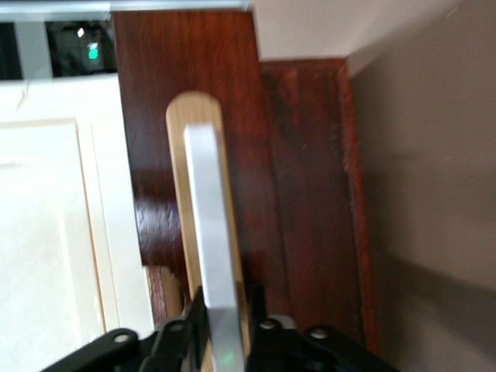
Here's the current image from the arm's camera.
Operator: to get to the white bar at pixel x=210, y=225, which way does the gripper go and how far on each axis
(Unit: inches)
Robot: 0.2 in to the left / 1.6 in up / 0.9 in back
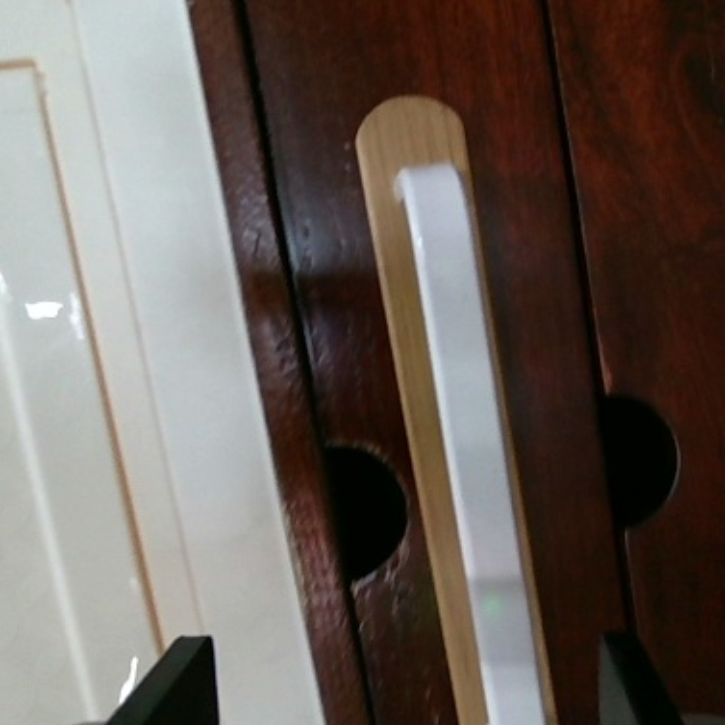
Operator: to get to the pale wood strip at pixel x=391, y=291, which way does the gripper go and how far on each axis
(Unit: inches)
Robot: 0.2 in to the left / 2.7 in up / 1.9 in forward
